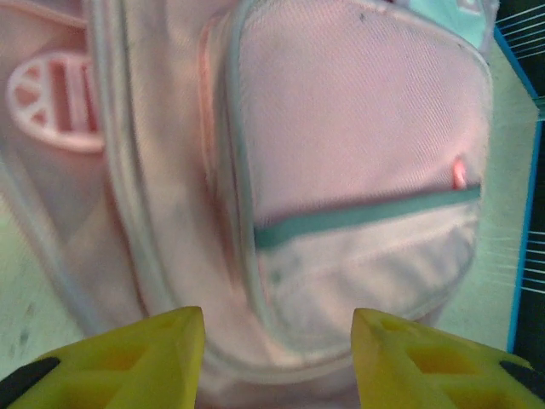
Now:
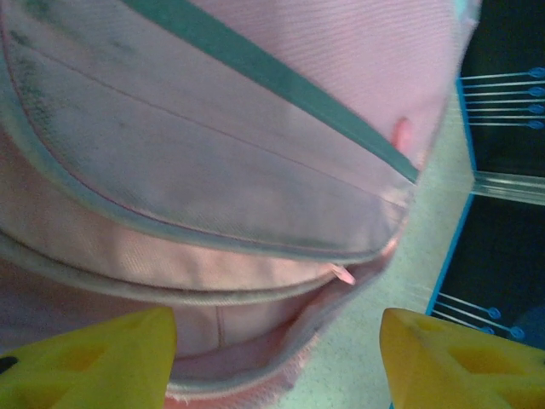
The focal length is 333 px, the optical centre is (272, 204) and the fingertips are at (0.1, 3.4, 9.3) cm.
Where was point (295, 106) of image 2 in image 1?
[385, 224]
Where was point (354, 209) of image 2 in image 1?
[441, 250]
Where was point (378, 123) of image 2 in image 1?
[440, 180]
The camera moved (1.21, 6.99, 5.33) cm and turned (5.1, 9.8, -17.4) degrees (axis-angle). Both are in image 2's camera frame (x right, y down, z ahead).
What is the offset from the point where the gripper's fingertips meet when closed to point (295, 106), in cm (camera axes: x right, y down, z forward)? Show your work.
Match in image 1: (385, 224)
Lens distortion: small
Without the rotation = (385, 224) rotated by (-5.1, -9.8, 17.4) degrees = (311, 276)
Shift in y = 276 - 106 = 170 px
Pixels from centre = 276 - 204 = 72 px
Depth = (focal length · move down - pixels from centre · move ahead) / shift = (333 · 6.99 - 72 · 5.33) / 170 = (2327.67 - 383.76) / 170 = 1943.91 / 170 = 11.4 cm
Right of the camera = (x - centre x) · depth / focal length = (295 - 272) · 11.4 / 333 = 0.8 cm
Down from the camera = (y - centre y) · depth / focal length = (106 - 204) · 11.4 / 333 = -3.4 cm
Offset = (right, down, depth) - fingertips = (0.8, -3.4, 11.4) - (0.1, 3.4, 9.3) = (0.7, -6.8, 2.1) cm
Between the fingers? no
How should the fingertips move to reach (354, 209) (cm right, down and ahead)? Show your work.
Match in image 1: (441, 250)
Lens distortion: small
Without the rotation = (441, 250) rotated by (-5.1, -9.8, 17.4) degrees = (354, 315)
Shift in y = 315 - 209 = 106 px
Pixels from centre = 315 - 204 = 111 px
Depth = (focal length · move down - pixels from centre · move ahead) / shift = (333 · 6.99 - 111 · 5.33) / 106 = (2327.67 - 591.63) / 106 = 1736.04 / 106 = 16.4 cm
Right of the camera = (x - centre x) · depth / focal length = (354 - 272) · 16.4 / 333 = 4.0 cm
Down from the camera = (y - centre y) · depth / focal length = (209 - 204) · 16.4 / 333 = 0.2 cm
Offset = (right, down, depth) - fingertips = (4.0, 0.2, 16.4) - (0.1, 3.4, 9.3) = (3.9, -3.2, 7.1) cm
Between the fingers? no
